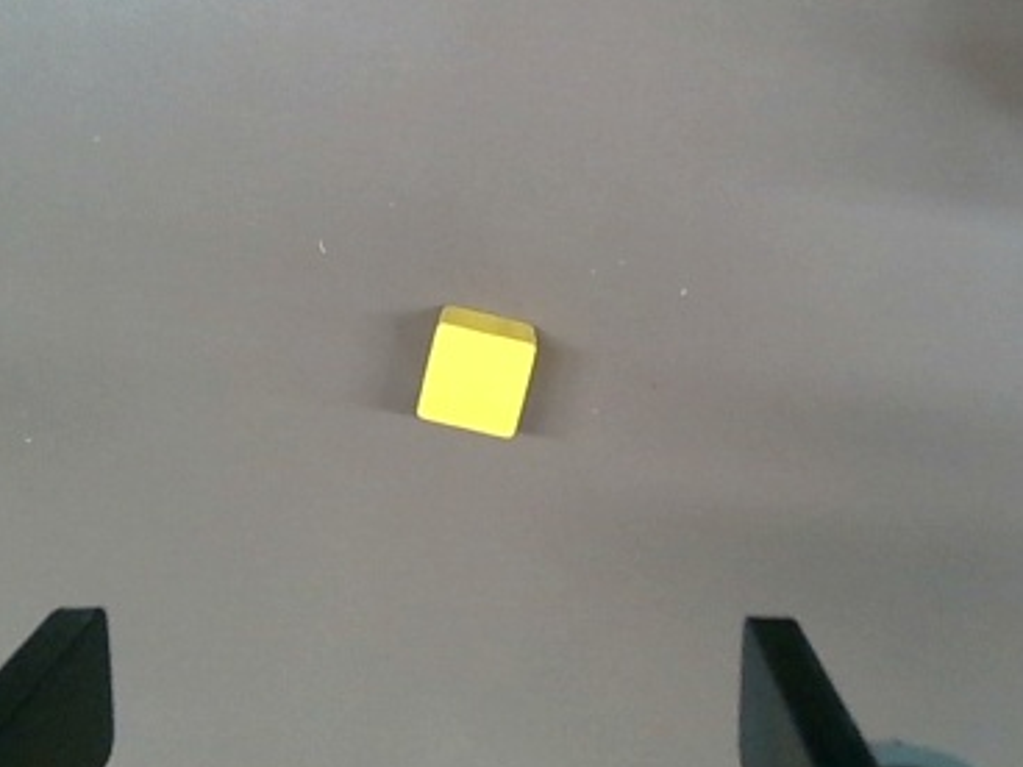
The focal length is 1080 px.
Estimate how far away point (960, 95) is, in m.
0.551
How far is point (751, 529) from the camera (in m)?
0.587
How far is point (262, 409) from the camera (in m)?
0.581
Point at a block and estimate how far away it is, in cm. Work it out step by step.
Pixel: (476, 373)
Endpoints: (425, 359), (533, 386)
Size in pixels = sqrt((533 - 425)^2 + (386 - 359)^2) = 111 px
Actual size ≈ 5.5 cm
Depth = focal length * actual size / size in pixels = 1080 * 5.5 / 111 = 53.5 cm
